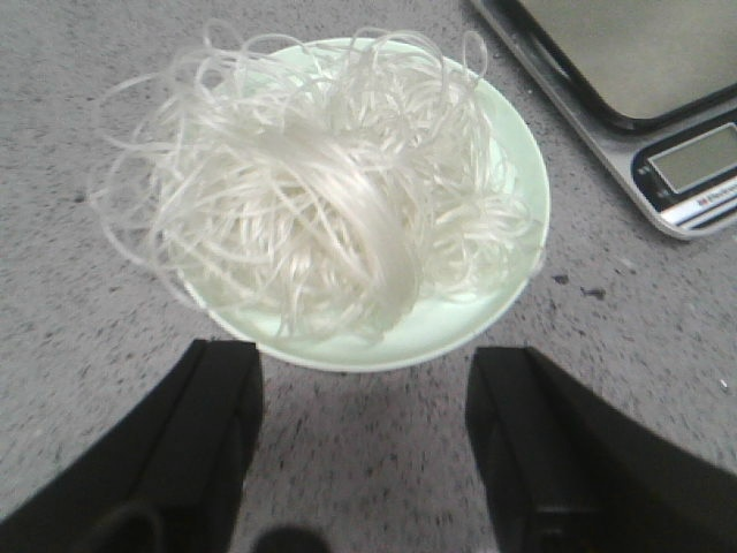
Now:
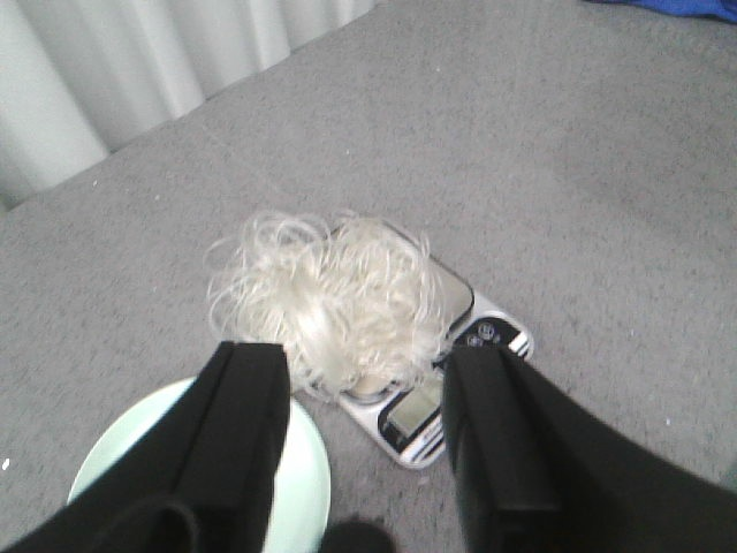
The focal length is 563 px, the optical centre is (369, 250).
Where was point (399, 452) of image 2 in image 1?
[657, 209]
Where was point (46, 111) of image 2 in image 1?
out of view
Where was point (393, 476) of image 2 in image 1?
[625, 246]
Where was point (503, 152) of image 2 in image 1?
out of view
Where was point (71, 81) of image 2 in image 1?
out of view
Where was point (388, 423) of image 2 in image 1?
[650, 167]
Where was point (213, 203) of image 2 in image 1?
out of view
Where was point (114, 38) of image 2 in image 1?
out of view
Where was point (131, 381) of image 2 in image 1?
[277, 34]
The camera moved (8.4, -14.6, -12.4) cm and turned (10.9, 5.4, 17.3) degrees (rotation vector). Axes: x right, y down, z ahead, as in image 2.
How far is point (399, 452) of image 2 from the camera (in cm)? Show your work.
Same point in image 1: (657, 209)
Lens distortion: small
Without the rotation = (657, 209) rotated by (-10.9, -5.4, -17.3) degrees = (583, 242)
Parallax in y = 242 - 452 = -210 px
Pixels from centre = 242 - 250 = -8 px
Depth = (focal length * move down - pixels from centre * move ahead) / parallax = (563 * (-14.6) - (-8) * (-12.4)) / (-210) = (-8219.8 - 99.2) / (-210) = -8319 / (-210) = 39.6 cm
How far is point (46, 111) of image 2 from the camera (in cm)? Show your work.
Same point in image 1: out of view, so can't triangulate
Depth by eye ~ 57.5 cm
